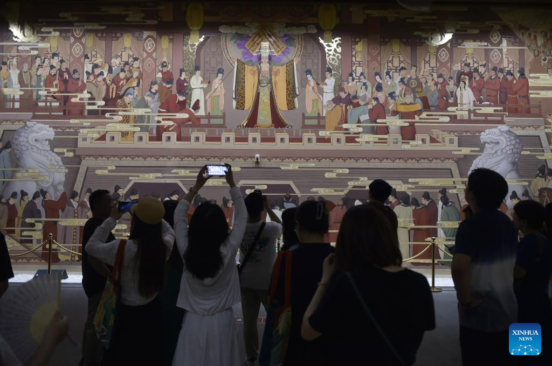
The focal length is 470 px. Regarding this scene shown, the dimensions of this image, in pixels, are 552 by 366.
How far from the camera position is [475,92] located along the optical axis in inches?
413

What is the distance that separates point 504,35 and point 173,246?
391 inches

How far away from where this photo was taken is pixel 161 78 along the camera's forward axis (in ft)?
33.7

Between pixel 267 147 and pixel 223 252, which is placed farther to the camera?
pixel 267 147

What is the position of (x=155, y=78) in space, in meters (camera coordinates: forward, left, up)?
(10.28, 2.63, 2.29)

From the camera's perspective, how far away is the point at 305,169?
402 inches

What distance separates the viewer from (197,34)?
407 inches

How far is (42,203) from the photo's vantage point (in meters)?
9.95

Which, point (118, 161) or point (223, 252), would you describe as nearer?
point (223, 252)

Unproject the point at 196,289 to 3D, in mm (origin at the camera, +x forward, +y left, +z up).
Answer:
(3008, 508, -684)

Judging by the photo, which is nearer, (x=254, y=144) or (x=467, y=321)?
(x=467, y=321)

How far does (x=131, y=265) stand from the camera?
300 cm

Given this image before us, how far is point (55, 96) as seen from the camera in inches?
402

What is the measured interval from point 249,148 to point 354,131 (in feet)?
7.59

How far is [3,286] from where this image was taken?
9.22 feet

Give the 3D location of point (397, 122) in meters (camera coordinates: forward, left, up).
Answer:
(10.34, -2.66, 1.33)

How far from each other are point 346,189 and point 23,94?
288 inches

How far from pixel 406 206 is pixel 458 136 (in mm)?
1972

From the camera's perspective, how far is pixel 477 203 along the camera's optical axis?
9.43 ft

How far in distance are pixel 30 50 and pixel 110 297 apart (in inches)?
363

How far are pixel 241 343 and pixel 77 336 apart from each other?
177 cm
